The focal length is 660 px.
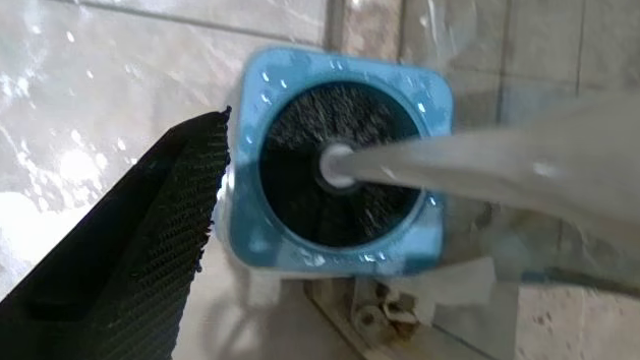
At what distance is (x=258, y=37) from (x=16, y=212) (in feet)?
0.636

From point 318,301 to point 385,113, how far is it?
191 millimetres

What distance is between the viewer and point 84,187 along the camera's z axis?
17.55 inches

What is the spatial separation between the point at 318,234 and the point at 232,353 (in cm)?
19.7

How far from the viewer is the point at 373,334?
16.77 inches

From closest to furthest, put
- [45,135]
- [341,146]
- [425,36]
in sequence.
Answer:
1. [341,146]
2. [425,36]
3. [45,135]

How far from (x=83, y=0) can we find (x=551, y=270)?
354mm

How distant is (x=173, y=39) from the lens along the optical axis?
18.11 inches

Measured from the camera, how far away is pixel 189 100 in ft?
1.514

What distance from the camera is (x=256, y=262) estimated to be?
0.298 metres

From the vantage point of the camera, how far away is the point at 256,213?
0.297 metres

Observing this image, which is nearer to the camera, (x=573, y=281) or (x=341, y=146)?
(x=573, y=281)

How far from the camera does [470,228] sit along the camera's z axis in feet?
0.958

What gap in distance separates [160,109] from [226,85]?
0.047 m

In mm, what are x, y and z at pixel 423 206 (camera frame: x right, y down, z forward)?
(50, 13, 311)

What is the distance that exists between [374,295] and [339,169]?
15.5 cm

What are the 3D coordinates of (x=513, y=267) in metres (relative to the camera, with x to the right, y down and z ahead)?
(0.079, 0.036, 0.260)

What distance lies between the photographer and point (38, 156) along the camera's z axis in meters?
0.441

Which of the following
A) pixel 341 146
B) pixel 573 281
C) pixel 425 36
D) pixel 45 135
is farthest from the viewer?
pixel 45 135

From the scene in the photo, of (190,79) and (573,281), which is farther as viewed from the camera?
(190,79)

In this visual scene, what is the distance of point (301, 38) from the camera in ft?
1.575

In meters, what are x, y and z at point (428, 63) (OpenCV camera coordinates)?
(0.063, -0.067, 0.370)
